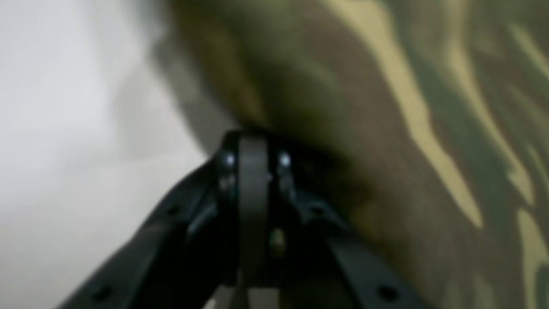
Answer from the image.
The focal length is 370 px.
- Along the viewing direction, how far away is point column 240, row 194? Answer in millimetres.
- 96 millimetres.
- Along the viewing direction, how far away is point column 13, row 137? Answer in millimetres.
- 108 millimetres.
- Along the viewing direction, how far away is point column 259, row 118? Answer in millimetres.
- 116 millimetres.
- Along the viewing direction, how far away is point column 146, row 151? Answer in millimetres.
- 117 millimetres.
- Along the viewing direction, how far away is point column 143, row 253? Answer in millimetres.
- 70 millimetres.
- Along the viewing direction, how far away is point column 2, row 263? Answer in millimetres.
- 100 millimetres.
